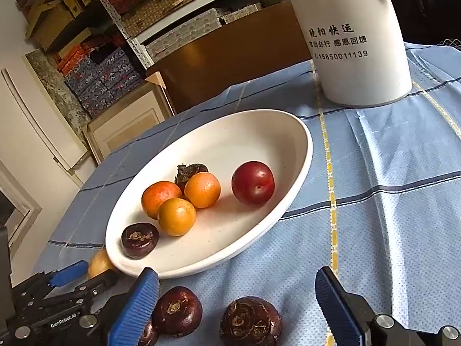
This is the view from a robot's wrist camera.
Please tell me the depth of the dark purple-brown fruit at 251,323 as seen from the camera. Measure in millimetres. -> approx. 143 millimetres
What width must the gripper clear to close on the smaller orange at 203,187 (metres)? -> approx. 0.035 metres
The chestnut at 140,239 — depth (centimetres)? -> approx. 24.5 centimetres
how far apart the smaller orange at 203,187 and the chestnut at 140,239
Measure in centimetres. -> approx. 8.6 centimetres
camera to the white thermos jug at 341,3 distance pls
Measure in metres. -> approx. 0.196 metres
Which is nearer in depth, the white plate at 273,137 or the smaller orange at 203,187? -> the smaller orange
